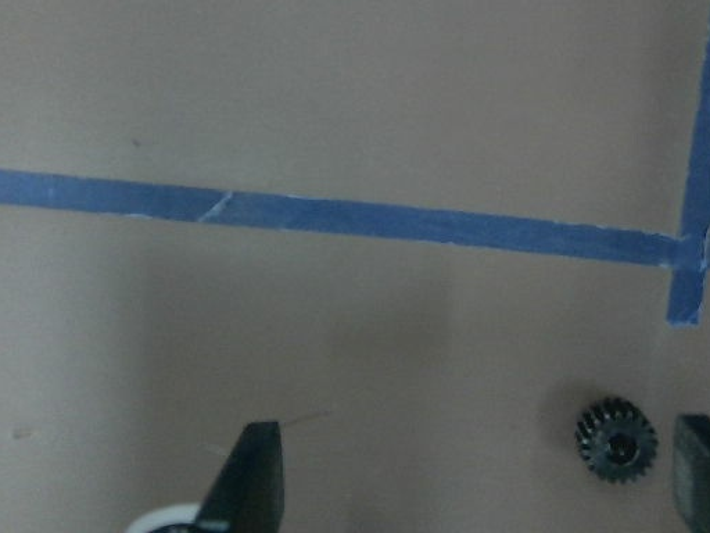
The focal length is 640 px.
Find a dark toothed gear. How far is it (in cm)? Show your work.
Location: (617, 442)
Endpoints: (593, 406), (639, 475)
Size in pixels = √((639 - 593)² + (475 - 406)²) = 83 px
Actual size ≈ 2.3 cm
Depth = focal length · actual size / size in pixels = 640 · 2.3 / 83 = 17.7 cm
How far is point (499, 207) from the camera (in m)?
0.19
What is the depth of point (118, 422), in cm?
19.2
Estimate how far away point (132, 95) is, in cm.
18.4
